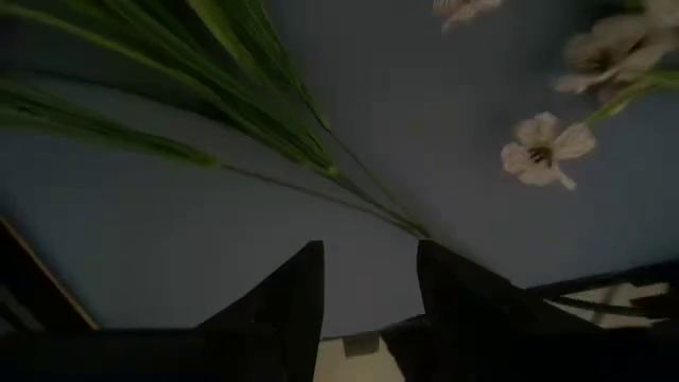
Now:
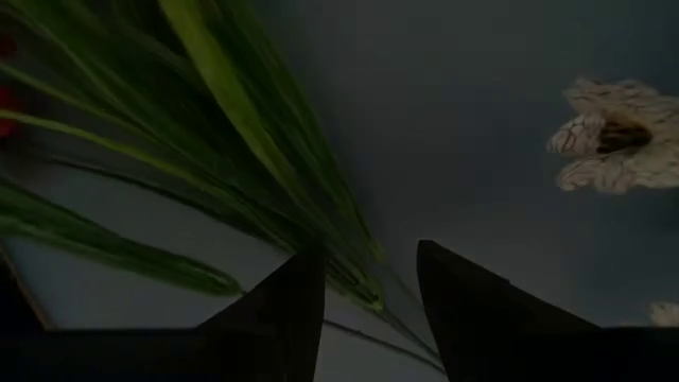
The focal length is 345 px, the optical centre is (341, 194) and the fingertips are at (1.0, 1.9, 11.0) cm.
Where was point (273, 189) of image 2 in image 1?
[235, 74]
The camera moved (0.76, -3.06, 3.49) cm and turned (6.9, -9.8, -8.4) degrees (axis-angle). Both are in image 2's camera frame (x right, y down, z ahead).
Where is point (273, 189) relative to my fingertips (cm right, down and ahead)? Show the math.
Match in image 1: (235, 74)
Lens distortion: small
With the camera's turn undone = (235, 74) rotated by (-6.9, 9.8, 8.4) degrees = (314, 113)
Disparity in y = 113 - 189 = -76 px
Pixels from centre = 113 - 194 = -81 px
Depth = (focal length × move down - pixels from centre × move ahead) / disparity = (345 × (-3.06) - (-81) × 3.49) / (-76) = (-1055.7 - (-282.69)) / (-76) = -773.01 / (-76) = 10.2 cm
Right of the camera = (x - centre x) × depth / focal length = (273 - 341) × 10.2 / 345 = -2.0 cm
Down from the camera = (y - centre y) × depth / focal length = (189 - 194) × 10.2 / 345 = -0.1 cm
Offset = (right, down, depth) - fingertips = (-2.0, -0.1, 10.2) - (1.0, 1.9, 11.0) = (-3.0, -2.0, -0.8) cm
Between the fingers? no
